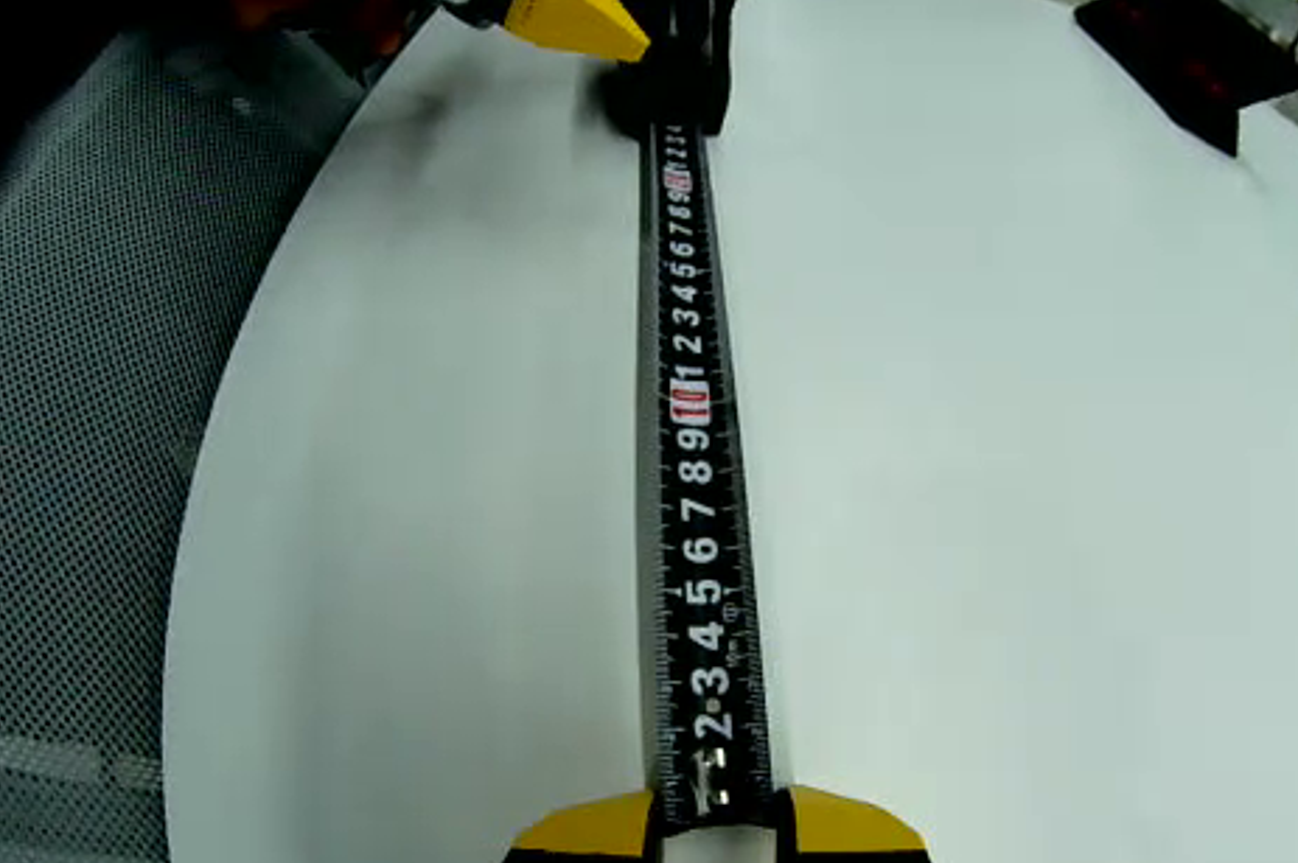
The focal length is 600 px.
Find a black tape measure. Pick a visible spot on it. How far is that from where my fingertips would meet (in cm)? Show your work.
Where the fingertips would meet: pixel (735, 768), depth ≈ 12.5 cm
Black tape measure: pixel (716, 777), depth ≈ 11.0 cm
Ahead = object depth − fingertip depth = 11.0 − 12.5 = -1.5 cm
Right of the fingertips ≈ -0.4 cm
Down from the fingertips ≈ -0.5 cm
Distance = √(ahead² + right² + down²) = √((-1.5)² + (-0.4)² + (-0.5)²) = 1.6 cm
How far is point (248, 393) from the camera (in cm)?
16.3
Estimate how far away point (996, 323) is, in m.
0.18
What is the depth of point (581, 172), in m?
0.20
